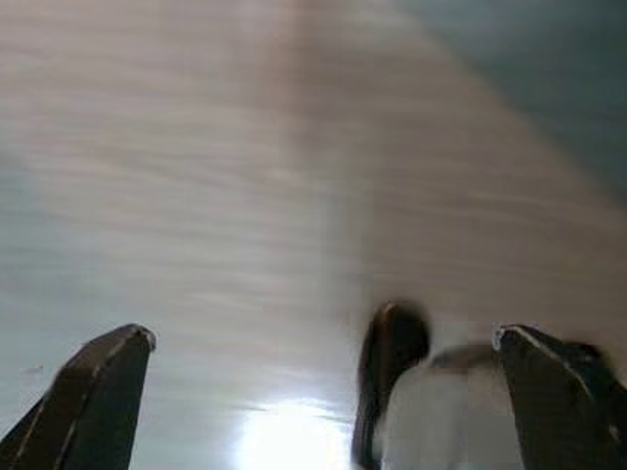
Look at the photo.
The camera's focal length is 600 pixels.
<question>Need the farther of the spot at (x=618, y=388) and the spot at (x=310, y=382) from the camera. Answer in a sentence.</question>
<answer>Of the spot at (x=618, y=388) and the spot at (x=310, y=382), the more distant from the viewpoint is the spot at (x=310, y=382).</answer>
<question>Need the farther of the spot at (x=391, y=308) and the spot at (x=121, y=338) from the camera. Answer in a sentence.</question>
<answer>Of the spot at (x=391, y=308) and the spot at (x=121, y=338), the more distant from the viewpoint is the spot at (x=391, y=308).</answer>
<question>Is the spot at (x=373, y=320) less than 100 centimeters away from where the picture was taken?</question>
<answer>Yes.</answer>
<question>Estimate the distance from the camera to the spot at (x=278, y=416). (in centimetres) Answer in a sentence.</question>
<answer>From where the picture was taken, the spot at (x=278, y=416) is about 65.8 centimeters away.</answer>
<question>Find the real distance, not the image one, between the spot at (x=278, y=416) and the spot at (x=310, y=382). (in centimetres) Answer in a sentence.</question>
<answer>Measured point to point, the spot at (x=278, y=416) and the spot at (x=310, y=382) are 5.2 centimeters apart.</answer>
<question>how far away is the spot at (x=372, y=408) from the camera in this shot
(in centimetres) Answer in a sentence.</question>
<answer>The depth of the spot at (x=372, y=408) is 58.8 centimeters.</answer>
